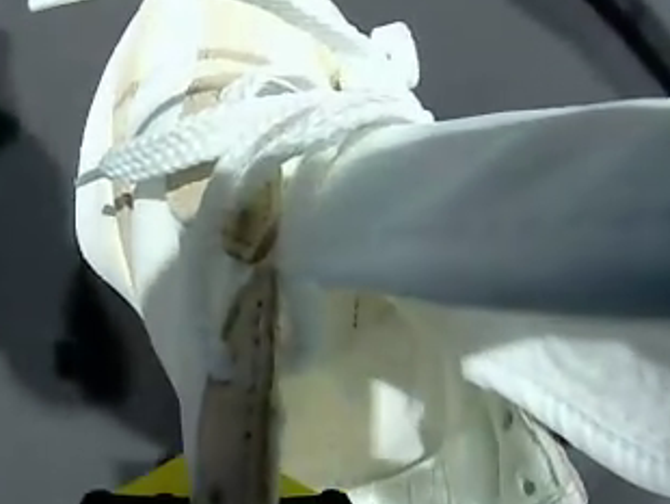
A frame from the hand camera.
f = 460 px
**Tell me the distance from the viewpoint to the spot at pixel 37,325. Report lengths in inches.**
7.1 in

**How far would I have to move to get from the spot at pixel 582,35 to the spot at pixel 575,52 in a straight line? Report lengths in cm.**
2.6 cm

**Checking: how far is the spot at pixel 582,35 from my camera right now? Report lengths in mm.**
292 mm

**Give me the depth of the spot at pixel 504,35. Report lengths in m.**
0.267 m

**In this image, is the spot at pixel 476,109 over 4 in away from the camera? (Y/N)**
Y

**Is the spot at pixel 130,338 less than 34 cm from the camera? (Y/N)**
Y

